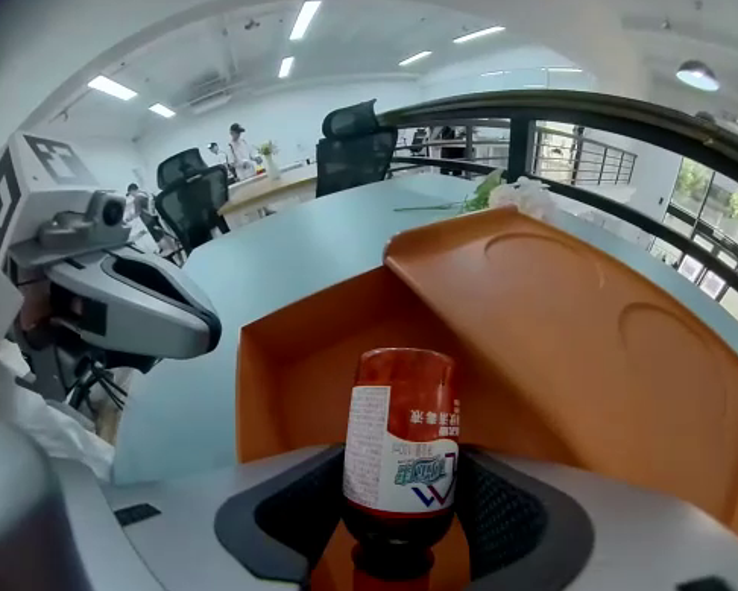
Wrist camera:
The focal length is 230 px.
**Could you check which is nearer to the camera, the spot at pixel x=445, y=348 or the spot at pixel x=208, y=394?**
The spot at pixel x=445, y=348.

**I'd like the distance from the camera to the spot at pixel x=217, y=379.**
20.0 centimeters.

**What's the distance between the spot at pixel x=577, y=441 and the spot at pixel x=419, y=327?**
13.8 centimeters.

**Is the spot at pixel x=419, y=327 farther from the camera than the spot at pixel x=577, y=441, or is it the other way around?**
The spot at pixel x=419, y=327.

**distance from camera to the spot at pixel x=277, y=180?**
166.3 centimeters.

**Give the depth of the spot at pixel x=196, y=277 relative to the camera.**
43.3 centimeters.

